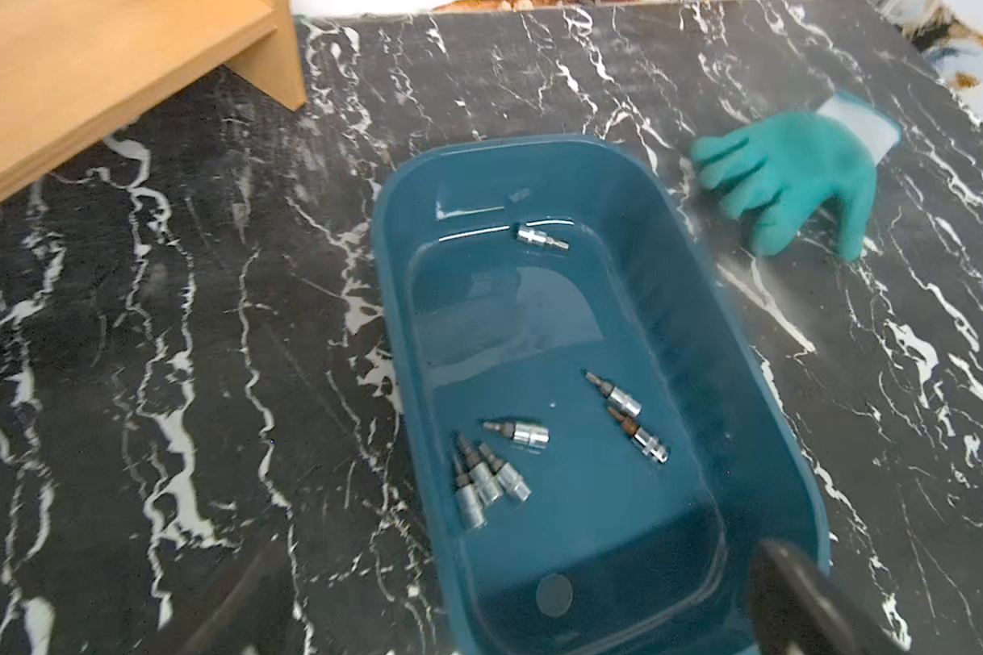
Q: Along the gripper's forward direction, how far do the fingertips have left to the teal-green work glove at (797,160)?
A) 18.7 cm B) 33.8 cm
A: B) 33.8 cm
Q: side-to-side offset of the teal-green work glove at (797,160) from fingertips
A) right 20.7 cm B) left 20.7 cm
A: A) right 20.7 cm
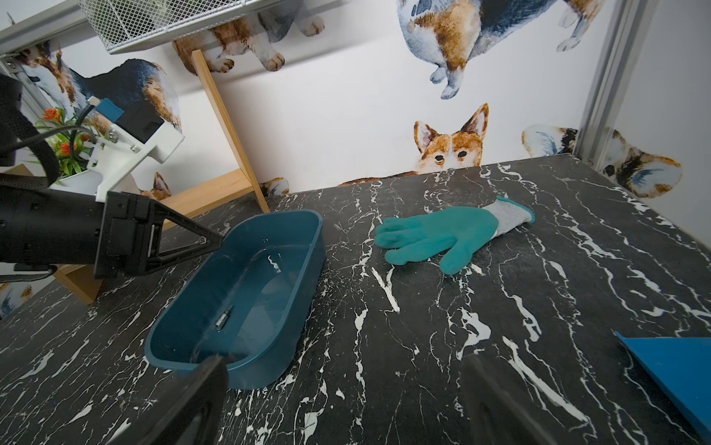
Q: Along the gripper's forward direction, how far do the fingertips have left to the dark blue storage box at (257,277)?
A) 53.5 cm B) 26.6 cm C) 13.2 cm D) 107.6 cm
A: B) 26.6 cm
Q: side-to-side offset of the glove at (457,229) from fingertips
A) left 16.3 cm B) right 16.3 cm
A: B) right 16.3 cm
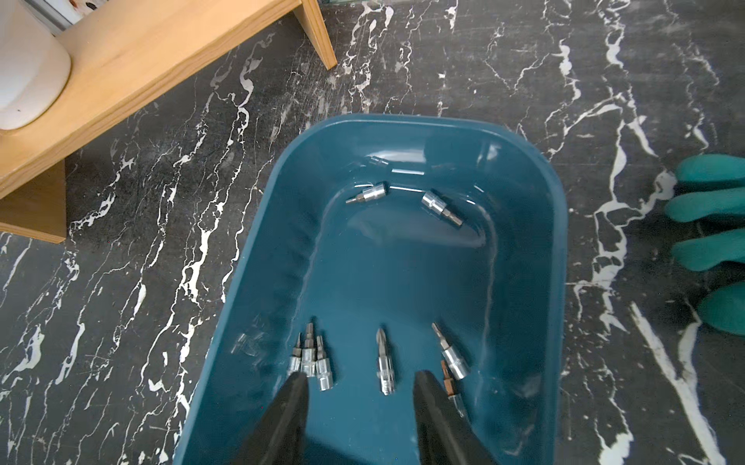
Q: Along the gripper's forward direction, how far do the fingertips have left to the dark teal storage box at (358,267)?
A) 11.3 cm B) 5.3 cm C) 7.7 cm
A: A) 11.3 cm
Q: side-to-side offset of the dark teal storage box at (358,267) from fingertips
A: Left 0.4 cm.
